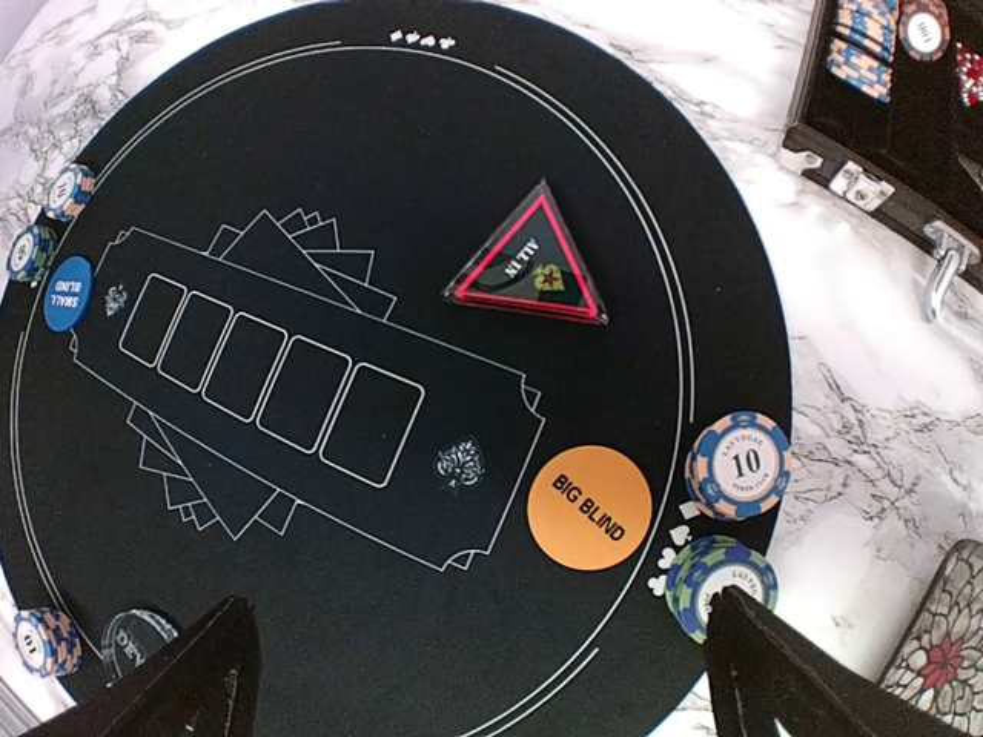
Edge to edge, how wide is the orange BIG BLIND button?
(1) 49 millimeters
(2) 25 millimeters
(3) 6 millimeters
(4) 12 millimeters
(1)
